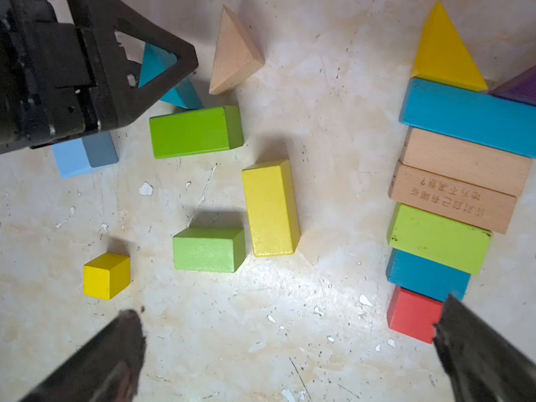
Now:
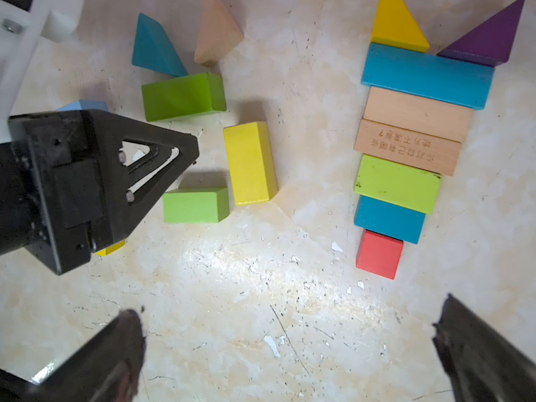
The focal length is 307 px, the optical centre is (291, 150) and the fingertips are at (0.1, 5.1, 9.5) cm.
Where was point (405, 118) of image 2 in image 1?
[452, 166]
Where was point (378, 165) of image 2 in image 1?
[418, 218]
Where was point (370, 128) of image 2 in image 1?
[410, 175]
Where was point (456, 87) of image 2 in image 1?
[514, 134]
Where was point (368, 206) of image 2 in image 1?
[403, 262]
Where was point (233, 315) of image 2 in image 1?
[248, 365]
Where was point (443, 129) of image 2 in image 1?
[497, 181]
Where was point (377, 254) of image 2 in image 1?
[412, 314]
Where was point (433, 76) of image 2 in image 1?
[488, 120]
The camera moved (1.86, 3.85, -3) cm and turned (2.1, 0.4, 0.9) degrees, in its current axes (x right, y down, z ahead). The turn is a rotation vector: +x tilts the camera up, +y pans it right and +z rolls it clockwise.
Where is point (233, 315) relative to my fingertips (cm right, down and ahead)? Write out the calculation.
In image 1: (248, 365)
Lens distortion: small
With the camera's turn undone = (248, 365) rotated by (-2.1, -0.4, -0.9) degrees = (248, 383)
Parallax in y = 383 − 315 = 68 px
Pixels from centre = 383 − 150 = 233 px
Depth = (focal length × move down − pixels from centre × move ahead) ÷ parallax = (307 × 3.85 − 233 × (-3)) ÷ 68 = (1181.95 − (-699)) ÷ 68 = 1880.95 ÷ 68 = 27.7 cm
Right of the camera ≈ -5.2 cm
Down from the camera ≈ 13.8 cm
Offset = (right, down, depth) − fingertips = (-5.2, 13.8, 27.7) − (0.1, 5.1, 9.5) = (-5.3, 8.7, 18.2) cm
Between the fingers? no
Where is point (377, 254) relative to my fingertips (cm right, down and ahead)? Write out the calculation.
In image 1: (412, 314)
Lens distortion: small
With the camera's turn undone = (412, 314) rotated by (-2.1, -0.4, -0.9) degrees = (415, 326)
Parallax in y = 326 − 254 = 72 px
Pixels from centre = 326 − 150 = 176 px
Depth = (focal length × move down − pixels from centre × move ahead) ÷ parallax = (307 × 3.85 − 176 × (-3)) ÷ 72 = (1181.95 − (-528)) ÷ 72 = 1709.95 ÷ 72 = 23.7 cm
Right of the camera ≈ 6.7 cm
Down from the camera ≈ 7.5 cm
Offset = (right, down, depth) − fingertips = (6.7, 7.5, 23.7) − (0.1, 5.1, 9.5) = (6.6, 2.4, 14.2) cm
Between the fingers? no
